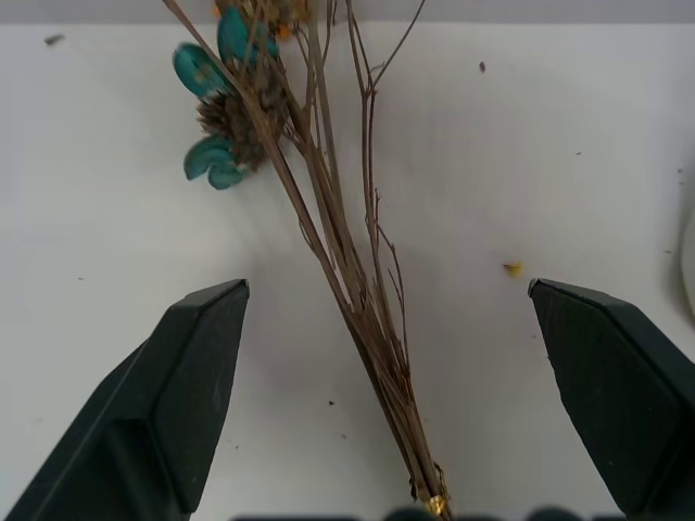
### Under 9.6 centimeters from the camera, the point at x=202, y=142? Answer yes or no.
No

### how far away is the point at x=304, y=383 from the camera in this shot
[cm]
11.9 centimeters

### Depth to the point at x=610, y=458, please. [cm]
7.4 centimeters

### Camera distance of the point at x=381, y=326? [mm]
130 millimeters

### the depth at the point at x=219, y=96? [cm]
12.4 centimeters

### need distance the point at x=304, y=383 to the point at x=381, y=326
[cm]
2.9 centimeters

